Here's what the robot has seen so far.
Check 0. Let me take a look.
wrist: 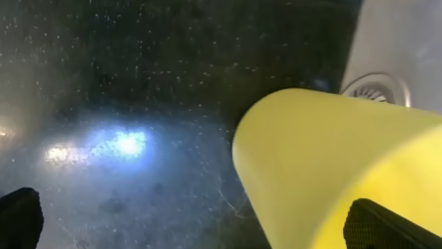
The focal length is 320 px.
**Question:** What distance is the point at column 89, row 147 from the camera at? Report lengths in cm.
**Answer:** approximately 14.3 cm

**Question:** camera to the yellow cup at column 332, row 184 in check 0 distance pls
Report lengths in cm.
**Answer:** approximately 9.2 cm

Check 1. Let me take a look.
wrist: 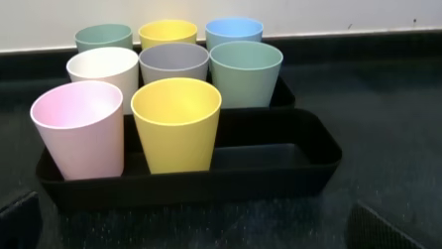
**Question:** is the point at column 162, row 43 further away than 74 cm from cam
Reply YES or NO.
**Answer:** NO

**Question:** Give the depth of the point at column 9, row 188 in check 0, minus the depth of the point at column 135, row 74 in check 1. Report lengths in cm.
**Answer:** -19.8 cm

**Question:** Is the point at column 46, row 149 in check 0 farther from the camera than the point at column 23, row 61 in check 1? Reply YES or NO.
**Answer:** NO

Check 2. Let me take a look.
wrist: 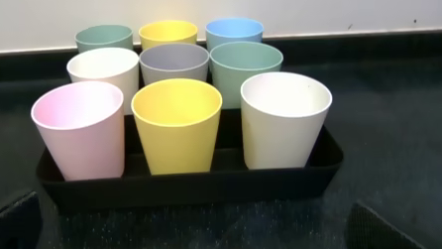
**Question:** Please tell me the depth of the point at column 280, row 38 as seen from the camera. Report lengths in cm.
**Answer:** approximately 50.3 cm

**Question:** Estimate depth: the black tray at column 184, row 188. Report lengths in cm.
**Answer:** approximately 27.3 cm

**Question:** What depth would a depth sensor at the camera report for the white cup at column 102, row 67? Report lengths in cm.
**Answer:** approximately 34.5 cm

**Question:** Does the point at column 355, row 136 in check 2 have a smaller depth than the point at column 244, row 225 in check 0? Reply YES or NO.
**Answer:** NO

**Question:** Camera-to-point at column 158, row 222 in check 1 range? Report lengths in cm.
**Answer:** approximately 27.1 cm

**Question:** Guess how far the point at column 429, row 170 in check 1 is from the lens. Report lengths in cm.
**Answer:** approximately 34.8 cm

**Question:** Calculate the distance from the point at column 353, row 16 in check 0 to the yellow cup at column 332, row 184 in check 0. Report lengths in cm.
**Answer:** approximately 11.4 cm

